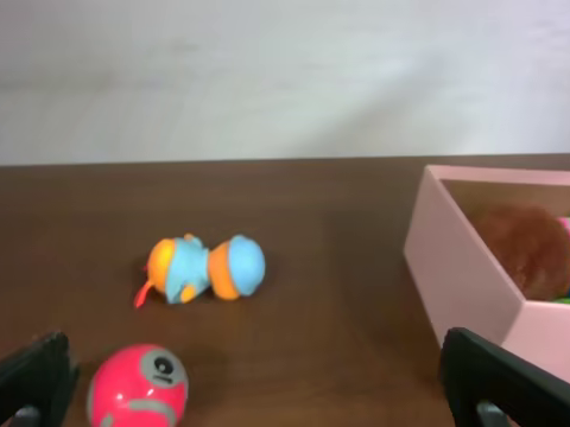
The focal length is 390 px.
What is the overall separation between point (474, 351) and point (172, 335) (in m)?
0.27

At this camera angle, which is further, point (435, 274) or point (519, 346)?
point (435, 274)

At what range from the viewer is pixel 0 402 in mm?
66

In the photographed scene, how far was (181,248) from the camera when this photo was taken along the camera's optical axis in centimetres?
33.7

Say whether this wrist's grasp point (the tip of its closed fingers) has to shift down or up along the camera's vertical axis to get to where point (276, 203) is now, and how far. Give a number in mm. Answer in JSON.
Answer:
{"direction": "up", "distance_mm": 47}

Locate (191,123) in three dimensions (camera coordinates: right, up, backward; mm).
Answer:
(-145, 138, -588)

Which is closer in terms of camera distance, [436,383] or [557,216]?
[436,383]

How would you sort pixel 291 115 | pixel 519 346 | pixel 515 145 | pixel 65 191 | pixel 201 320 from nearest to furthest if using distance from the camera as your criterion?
pixel 519 346 < pixel 201 320 < pixel 65 191 < pixel 291 115 < pixel 515 145

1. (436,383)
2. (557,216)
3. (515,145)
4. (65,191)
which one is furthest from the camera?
(515,145)

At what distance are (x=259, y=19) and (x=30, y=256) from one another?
1.365 ft

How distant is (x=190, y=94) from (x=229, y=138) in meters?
0.09

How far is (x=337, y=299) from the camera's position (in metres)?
0.36

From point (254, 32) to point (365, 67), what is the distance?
17.3cm

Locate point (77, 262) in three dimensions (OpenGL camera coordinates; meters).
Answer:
(-0.213, -0.050, -0.381)

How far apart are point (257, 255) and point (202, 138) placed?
12.58 inches

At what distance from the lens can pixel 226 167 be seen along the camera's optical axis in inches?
23.45

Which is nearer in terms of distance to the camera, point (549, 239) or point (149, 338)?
point (149, 338)

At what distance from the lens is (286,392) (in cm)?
27.4

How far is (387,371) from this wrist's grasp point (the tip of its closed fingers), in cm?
23.2

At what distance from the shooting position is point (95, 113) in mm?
556

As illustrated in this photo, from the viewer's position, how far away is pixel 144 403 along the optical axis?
20.6cm

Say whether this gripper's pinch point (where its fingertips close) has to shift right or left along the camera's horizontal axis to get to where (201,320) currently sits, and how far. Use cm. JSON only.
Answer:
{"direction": "left", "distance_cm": 6.5}

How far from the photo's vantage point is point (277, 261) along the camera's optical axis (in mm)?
402

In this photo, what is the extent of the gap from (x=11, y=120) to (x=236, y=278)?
460 mm

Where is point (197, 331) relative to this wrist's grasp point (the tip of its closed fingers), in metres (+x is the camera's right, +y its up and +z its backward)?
(-0.066, -0.064, -0.220)

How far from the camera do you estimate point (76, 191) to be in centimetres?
50.9

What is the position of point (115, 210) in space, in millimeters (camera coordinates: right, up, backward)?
(-213, 4, -472)
